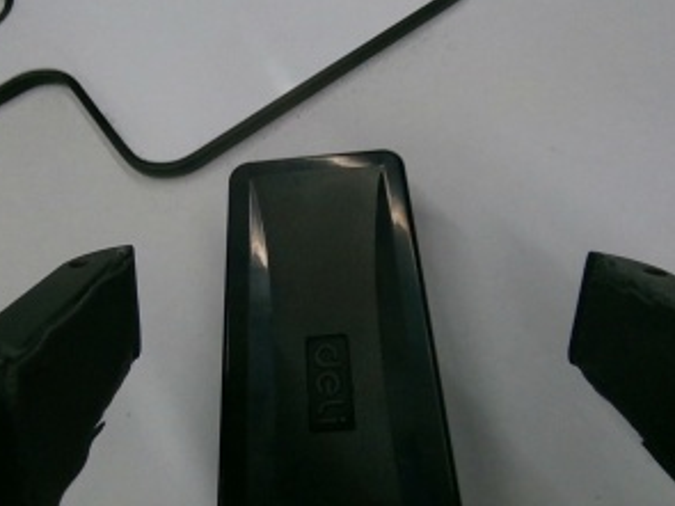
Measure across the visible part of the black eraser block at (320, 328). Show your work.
Physical size ≈ 4.7 cm
Edge pixels: (225, 328), (429, 328)
Size in the image = 429 − 225 = 204 px
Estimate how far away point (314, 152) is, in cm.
17.0
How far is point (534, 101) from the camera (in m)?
0.171
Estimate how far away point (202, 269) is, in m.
0.155
